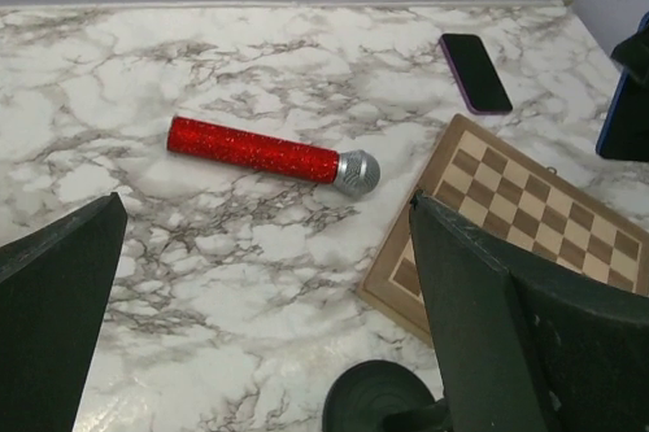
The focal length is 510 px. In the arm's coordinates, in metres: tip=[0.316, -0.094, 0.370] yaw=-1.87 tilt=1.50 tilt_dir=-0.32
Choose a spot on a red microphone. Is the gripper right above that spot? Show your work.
Red microphone: at (352, 171)
Going straight down, the gripper lands at: (183, 406)
Error right in the image: about 0.149 m
Error up in the image: about 0.226 m
Image right, in the arm's axes = (cos(yaw), sin(yaw)) = (cos(-1.87), sin(-1.87)) = (-0.295, -0.956)
Image up, in the arm's axes = (-sin(yaw), cos(yaw)) = (0.956, -0.295)
Move = error right * image right + error up * image up = 0.149 * (-0.295, -0.956) + 0.226 * (0.956, -0.295) = (0.172, -0.209) m
Goal = tip + move = (0.316, -0.094) + (0.172, -0.209) = (0.488, -0.303) m
Length of the move = sqrt(0.172^2 + (-0.209)^2) = 0.271 m
Lined up (within 0.02 m)? 0.271 >= 0.02, so no
